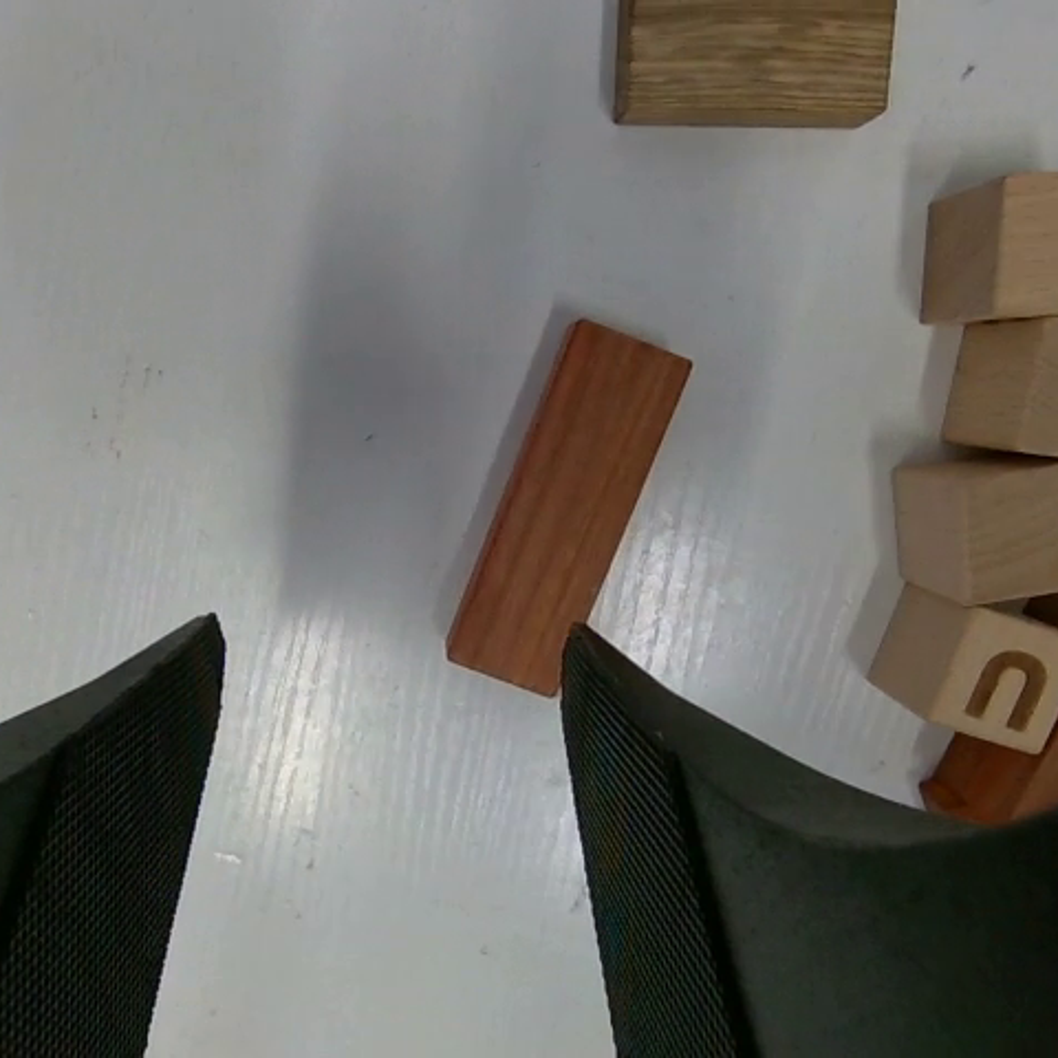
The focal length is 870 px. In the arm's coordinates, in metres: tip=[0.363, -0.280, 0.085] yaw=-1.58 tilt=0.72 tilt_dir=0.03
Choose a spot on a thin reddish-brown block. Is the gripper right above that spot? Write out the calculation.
Thin reddish-brown block: pixel (613, 391)
Spot straight below the gripper: (413, 556)
Gap right in the image ≈ 0.048 m
Gap up in the image ≈ 0.042 m
Image right, in the arm's axes = (cos(yaw), sin(yaw)) = (cos(-1.58), sin(-1.58)) = (-0.009, -1.000)
Image up, in the arm's axes = (-sin(yaw), cos(yaw)) = (1.000, -0.009)
Move = gap right × image right + gap up × image up = 0.048 × (-0.009, -1.000) + 0.042 × (1.000, -0.009) = (0.042, -0.048) m
New position = tip + move = (0.363, -0.280) + (0.042, -0.048) = (0.405, -0.328) m
Distance to move = √(0.042² + (-0.048)²) = 0.064 m
Lined up (within 0.02 m)? 0.064 ≥ 0.02, so no
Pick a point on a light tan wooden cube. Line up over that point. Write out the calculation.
Light tan wooden cube: pixel (986, 673)
Spot straight below the gripper: (413, 556)
Gap right in the image ≈ 0.135 m
Gap up in the image ≈ -0.021 m
Image right, in the arm's axes = (cos(yaw), sin(yaw)) = (cos(-1.58), sin(-1.58)) = (-0.009, -1.000)
Image up, in the arm's axes = (-sin(yaw), cos(yaw)) = (1.000, -0.009)
Move = gap right × image right + gap up × image up = 0.135 × (-0.009, -1.000) + (-0.021) × (1.000, -0.009) = (-0.022, -0.135) m
New position = tip + move = (0.363, -0.280) + (-0.022, -0.135) = (0.341, -0.415) m
Distance to move = √((-0.022)² + (-0.135)²) = 0.137 m
Already lined up (within 0.02 m)? 0.137 ≥ 0.02, so no
